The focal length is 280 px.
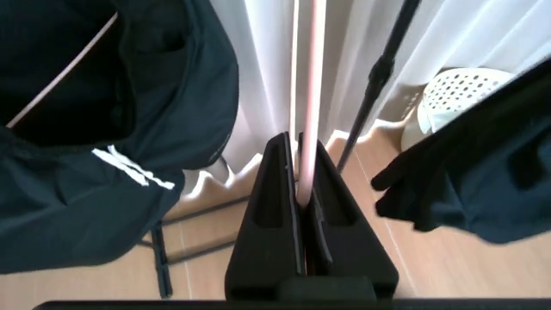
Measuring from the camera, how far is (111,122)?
1.098ft

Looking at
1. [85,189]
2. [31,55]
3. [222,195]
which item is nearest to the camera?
[31,55]

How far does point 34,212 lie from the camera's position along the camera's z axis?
0.318 m

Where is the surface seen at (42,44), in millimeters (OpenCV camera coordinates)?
(-233, -112, 282)

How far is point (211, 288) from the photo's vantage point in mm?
1077

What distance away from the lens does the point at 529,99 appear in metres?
0.334

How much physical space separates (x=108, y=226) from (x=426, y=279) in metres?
1.084

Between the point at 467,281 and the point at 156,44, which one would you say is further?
the point at 467,281

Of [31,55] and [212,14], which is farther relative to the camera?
[212,14]

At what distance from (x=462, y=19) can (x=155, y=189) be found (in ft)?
2.697

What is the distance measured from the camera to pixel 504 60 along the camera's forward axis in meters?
0.925

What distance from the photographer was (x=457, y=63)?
36.54 inches

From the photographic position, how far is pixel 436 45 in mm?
801

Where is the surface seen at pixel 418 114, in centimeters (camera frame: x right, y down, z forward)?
(52.7, -14.7, 101.0)

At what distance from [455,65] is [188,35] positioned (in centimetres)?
91.5

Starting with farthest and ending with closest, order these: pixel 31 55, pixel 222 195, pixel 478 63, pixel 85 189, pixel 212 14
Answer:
pixel 222 195
pixel 478 63
pixel 212 14
pixel 85 189
pixel 31 55

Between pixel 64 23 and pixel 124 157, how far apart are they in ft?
0.520

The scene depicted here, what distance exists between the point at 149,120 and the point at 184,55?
0.106 meters

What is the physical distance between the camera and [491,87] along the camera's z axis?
105.4 cm

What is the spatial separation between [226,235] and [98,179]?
87.2 centimetres

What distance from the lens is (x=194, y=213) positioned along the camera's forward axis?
119.8 cm

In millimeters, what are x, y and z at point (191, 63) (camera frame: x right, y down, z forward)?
(-130, -147, 449)

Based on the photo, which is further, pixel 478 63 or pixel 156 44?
pixel 478 63
